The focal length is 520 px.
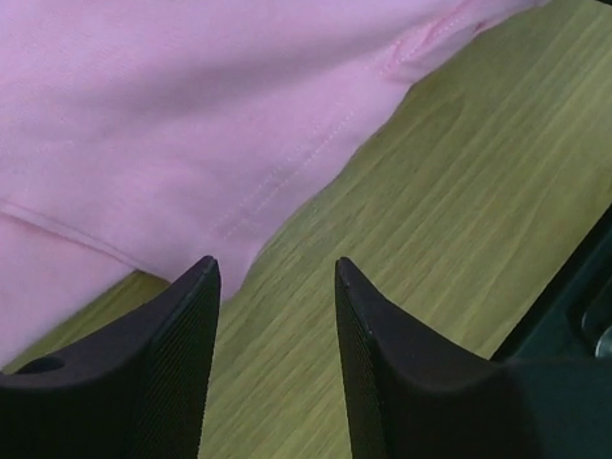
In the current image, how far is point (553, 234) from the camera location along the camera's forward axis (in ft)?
0.86

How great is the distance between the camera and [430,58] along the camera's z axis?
0.19 meters

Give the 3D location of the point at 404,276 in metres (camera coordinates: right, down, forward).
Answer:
(0.042, 0.020, 0.223)

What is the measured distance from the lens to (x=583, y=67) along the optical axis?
0.25 m

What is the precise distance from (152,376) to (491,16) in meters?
0.17

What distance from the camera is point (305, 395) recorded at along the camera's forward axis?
212 mm

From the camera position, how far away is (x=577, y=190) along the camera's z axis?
0.867ft

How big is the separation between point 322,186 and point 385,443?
4.97 inches

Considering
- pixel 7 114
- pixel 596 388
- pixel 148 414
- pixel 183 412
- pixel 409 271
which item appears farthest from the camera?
pixel 409 271

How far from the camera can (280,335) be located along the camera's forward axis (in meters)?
0.20

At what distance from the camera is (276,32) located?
158 millimetres

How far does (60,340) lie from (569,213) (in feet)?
0.79

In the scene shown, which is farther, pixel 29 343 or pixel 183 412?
pixel 29 343

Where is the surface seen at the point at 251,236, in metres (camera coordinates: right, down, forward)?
(-0.019, 0.002, 0.183)

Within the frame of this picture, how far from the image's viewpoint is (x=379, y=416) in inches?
2.79

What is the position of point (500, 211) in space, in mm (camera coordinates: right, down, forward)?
(91, -8, 242)

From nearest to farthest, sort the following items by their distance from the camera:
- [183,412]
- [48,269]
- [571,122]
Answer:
1. [183,412]
2. [48,269]
3. [571,122]

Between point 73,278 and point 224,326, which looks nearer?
point 73,278

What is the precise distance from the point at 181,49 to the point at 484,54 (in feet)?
0.45

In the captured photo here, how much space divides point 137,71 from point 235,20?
0.03m

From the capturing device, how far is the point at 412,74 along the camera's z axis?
187 millimetres

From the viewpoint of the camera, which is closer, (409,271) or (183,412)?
(183,412)

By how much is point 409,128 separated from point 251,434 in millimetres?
137
